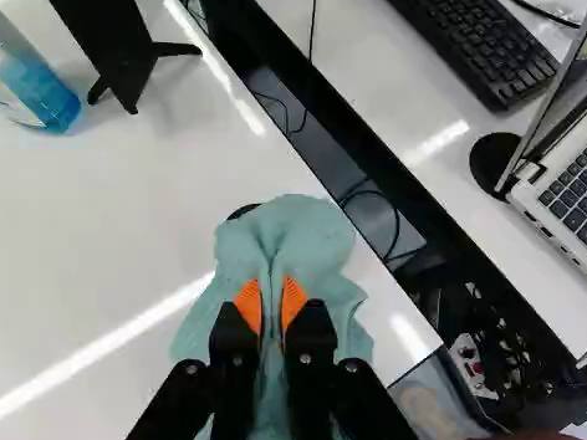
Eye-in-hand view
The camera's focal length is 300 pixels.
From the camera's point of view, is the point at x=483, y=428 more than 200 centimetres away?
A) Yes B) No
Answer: B
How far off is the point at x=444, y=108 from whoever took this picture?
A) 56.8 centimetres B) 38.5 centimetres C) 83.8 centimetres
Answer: B
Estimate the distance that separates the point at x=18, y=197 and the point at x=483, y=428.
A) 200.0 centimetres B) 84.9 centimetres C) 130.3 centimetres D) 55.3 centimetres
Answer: C
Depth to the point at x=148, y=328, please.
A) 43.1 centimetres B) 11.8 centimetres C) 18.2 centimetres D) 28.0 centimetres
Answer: D
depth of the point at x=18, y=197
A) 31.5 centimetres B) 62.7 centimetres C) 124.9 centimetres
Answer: A
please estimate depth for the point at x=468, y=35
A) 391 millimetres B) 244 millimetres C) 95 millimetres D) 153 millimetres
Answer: A
